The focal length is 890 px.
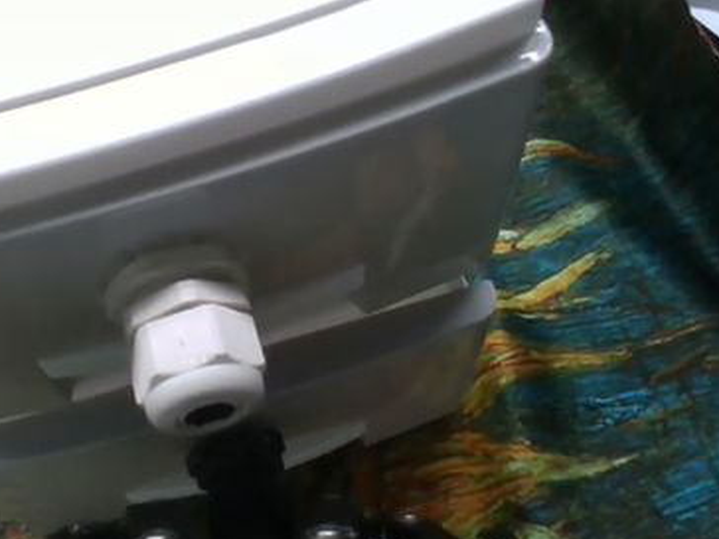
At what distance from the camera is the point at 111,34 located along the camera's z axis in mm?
173

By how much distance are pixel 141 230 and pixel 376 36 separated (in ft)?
0.199

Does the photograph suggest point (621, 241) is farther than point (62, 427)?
Yes

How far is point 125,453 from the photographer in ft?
0.859

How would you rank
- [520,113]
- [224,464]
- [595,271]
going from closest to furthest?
[520,113] → [224,464] → [595,271]

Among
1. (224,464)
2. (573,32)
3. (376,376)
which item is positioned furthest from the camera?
(573,32)

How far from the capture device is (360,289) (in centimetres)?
24.0

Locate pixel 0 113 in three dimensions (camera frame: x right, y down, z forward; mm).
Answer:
(-69, -30, 166)

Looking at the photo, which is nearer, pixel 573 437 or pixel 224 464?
pixel 224 464

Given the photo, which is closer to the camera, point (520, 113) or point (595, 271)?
point (520, 113)

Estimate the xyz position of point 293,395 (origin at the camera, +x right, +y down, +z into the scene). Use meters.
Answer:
(-0.020, 0.038, 0.264)

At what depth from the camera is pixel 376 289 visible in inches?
9.63

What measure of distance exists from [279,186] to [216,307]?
28 mm

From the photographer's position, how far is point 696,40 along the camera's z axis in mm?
347

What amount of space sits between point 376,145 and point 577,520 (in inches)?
7.85

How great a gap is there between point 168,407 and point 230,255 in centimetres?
3.6

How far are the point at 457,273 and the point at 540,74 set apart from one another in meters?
0.079

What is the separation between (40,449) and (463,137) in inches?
5.74

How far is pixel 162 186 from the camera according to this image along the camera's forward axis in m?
0.173

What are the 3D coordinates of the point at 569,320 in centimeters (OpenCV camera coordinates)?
(8.3, 2.0, 36.6)

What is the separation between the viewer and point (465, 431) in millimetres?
344

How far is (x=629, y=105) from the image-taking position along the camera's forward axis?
1.333 feet

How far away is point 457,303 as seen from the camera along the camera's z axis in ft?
0.888
